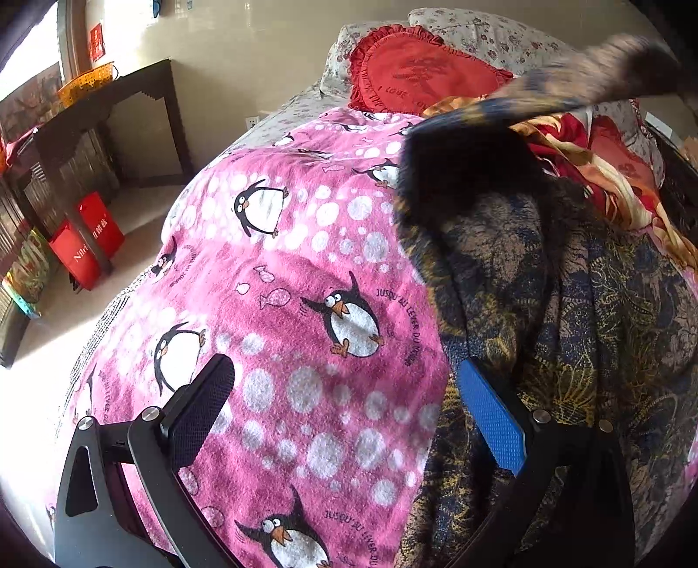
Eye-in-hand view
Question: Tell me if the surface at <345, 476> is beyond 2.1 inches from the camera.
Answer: Yes

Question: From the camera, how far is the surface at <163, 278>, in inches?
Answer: Roughly 7.7 inches.

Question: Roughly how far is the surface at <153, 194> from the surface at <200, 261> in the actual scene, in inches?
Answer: Straight line: 64.2 inches.

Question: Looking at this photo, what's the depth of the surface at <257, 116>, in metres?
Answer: Its depth is about 1.083 metres.

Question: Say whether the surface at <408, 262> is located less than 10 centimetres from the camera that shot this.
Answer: No

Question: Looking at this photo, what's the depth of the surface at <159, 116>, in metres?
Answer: Depth: 1.026 metres.

